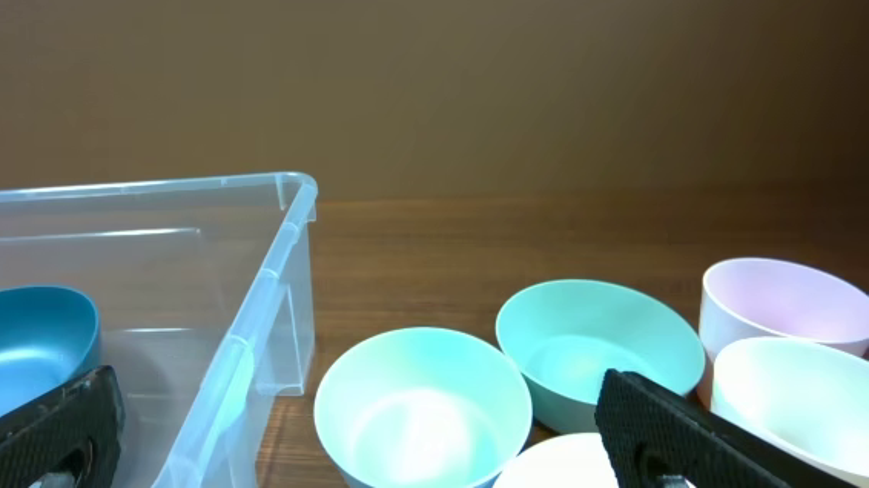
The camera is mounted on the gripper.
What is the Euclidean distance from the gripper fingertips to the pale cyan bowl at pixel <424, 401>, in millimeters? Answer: Around 252 mm to the pale cyan bowl at pixel <424, 401>.
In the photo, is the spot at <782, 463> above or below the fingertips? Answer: The spot at <782, 463> appears below the fingertips in the photo.
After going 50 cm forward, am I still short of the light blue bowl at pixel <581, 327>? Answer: no
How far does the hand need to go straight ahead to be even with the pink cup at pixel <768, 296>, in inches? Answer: 7 in in the pointing direction.
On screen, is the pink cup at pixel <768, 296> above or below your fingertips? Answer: The pink cup at pixel <768, 296> appears above the fingertips in the image.
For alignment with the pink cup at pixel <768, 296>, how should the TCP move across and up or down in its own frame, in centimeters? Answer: Aligning the claw with the pink cup at pixel <768, 296> in the gripper's frame takes 24 cm right and 10 cm down.
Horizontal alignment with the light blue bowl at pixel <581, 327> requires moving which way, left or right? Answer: The light blue bowl at pixel <581, 327>? right.
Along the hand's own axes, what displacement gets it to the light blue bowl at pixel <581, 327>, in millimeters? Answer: The TCP reaches the light blue bowl at pixel <581, 327> after a tool-frame translation of 152 mm right, 160 mm down and 226 mm forward.
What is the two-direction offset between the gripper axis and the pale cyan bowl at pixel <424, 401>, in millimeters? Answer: The in-plane displacement from the gripper axis to the pale cyan bowl at pixel <424, 401> amounts to 33 mm right and 179 mm down.
